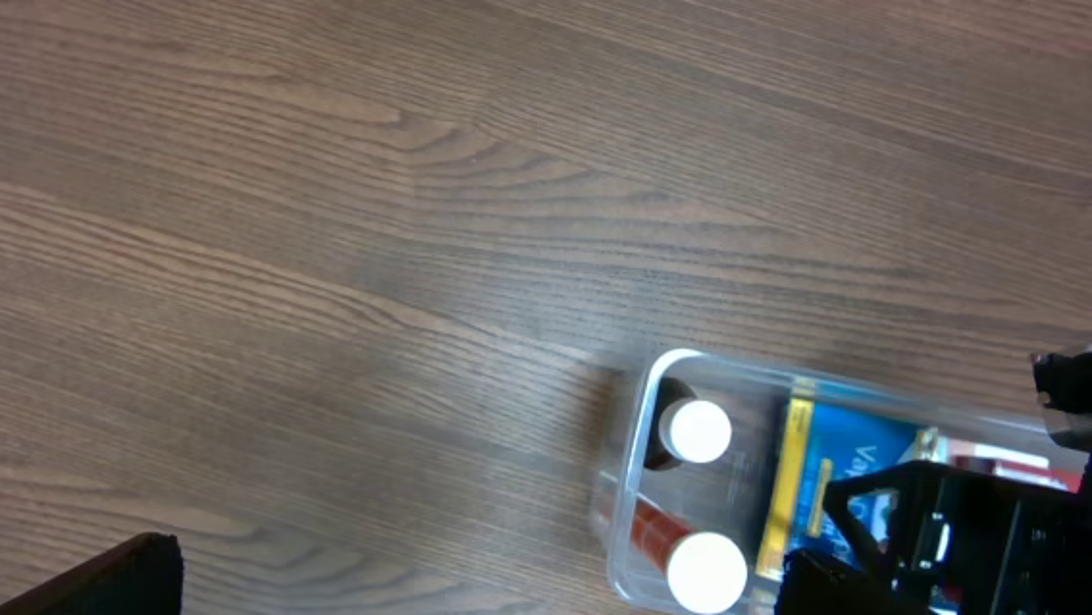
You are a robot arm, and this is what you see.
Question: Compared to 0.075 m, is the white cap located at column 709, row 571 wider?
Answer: no

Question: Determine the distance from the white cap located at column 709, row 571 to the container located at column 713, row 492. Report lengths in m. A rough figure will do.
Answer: 0.16 m

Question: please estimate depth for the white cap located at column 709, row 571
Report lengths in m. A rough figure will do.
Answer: 0.27 m

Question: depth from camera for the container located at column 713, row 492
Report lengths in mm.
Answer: 411 mm

